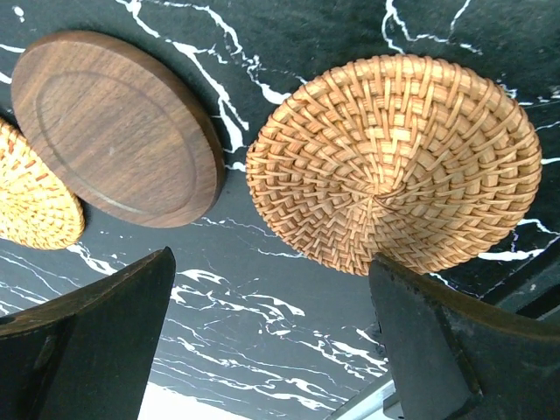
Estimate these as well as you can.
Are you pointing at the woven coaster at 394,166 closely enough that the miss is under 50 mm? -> No.
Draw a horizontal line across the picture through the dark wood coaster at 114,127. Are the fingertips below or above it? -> Below.
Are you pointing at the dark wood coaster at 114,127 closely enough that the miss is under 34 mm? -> No.
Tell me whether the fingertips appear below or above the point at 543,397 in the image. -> Above.
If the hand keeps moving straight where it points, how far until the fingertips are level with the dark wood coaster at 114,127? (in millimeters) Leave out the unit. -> 29
